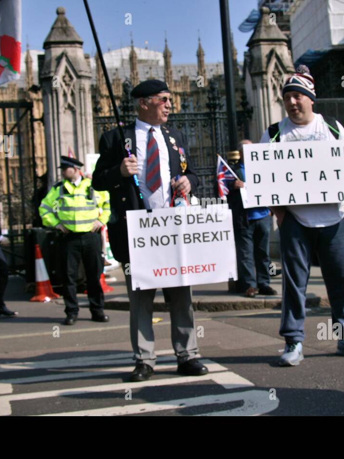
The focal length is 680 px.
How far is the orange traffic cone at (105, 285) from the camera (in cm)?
1078.9
